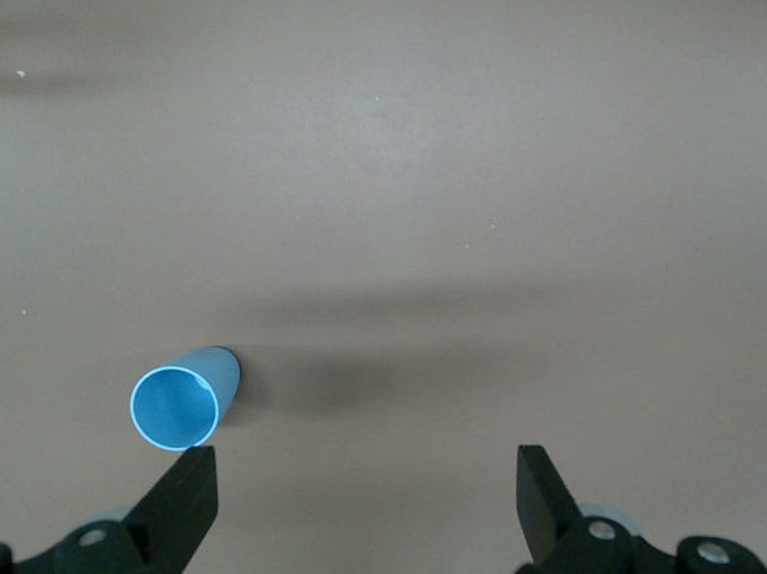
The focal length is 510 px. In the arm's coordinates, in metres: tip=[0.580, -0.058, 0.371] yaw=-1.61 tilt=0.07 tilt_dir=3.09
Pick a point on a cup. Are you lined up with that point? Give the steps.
Cup: at (181, 399)
Going straight down, the gripper lands at: (391, 265)
Offset right in the picture ≈ -0.215 m
Offset up in the picture ≈ -0.128 m
Picture right, in the arm's axes = (cos(yaw), sin(yaw)) = (cos(-1.61), sin(-1.61)) = (-0.039, -0.999)
Picture up, in the arm's axes = (-sin(yaw), cos(yaw)) = (0.999, -0.039)
Move = offset right × picture right + offset up × picture up = -0.215 × (-0.039, -0.999) + (-0.128) × (0.999, -0.039) = (-0.119, 0.220) m
New position = tip + move = (0.580, -0.058) + (-0.119, 0.220) = (0.461, 0.162) m
Distance to move = √((-0.119)² + 0.220²) = 0.250 m
Lined up (within 0.02 m)? 0.250 ≥ 0.02, so no
